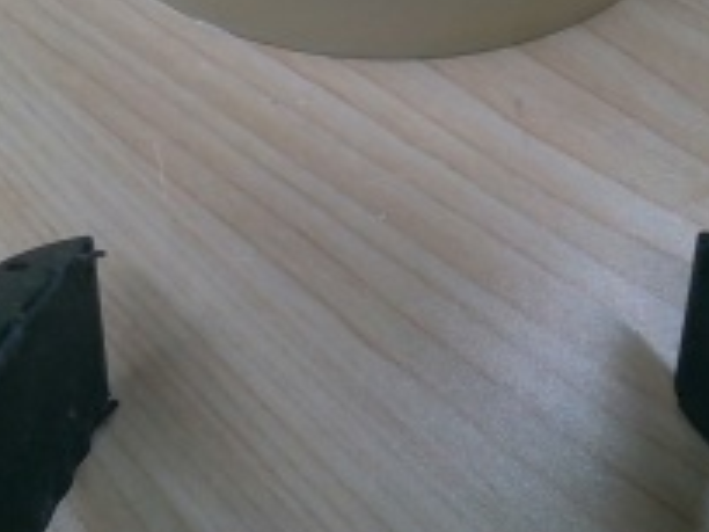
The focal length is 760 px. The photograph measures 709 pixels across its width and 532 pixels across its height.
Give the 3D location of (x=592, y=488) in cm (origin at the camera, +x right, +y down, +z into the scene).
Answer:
(3.0, 2.8, 9.9)

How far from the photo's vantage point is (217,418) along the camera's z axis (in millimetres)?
101

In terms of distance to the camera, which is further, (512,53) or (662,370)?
(512,53)

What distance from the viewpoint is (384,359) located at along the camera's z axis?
0.105 meters

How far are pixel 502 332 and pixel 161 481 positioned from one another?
1.97 inches

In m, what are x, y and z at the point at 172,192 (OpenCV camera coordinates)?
(-0.028, -0.011, 0.116)

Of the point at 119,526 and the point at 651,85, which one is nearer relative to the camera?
the point at 119,526

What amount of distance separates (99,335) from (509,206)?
63 millimetres

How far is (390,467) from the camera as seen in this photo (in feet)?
0.325

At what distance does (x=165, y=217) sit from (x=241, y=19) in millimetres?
37

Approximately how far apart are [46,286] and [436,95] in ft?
0.243

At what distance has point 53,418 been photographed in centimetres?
7.5

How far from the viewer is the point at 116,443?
9.9 cm

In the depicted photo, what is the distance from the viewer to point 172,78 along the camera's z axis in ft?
0.413

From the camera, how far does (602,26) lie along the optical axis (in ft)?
0.436

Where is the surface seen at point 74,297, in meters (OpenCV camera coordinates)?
(-0.030, 0.003, 0.080)

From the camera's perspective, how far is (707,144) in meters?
0.122

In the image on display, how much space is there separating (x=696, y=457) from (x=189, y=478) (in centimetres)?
6.6

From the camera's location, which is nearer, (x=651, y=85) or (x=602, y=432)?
(x=602, y=432)

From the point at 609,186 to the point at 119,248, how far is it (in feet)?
0.248

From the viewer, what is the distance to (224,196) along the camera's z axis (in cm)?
11.6
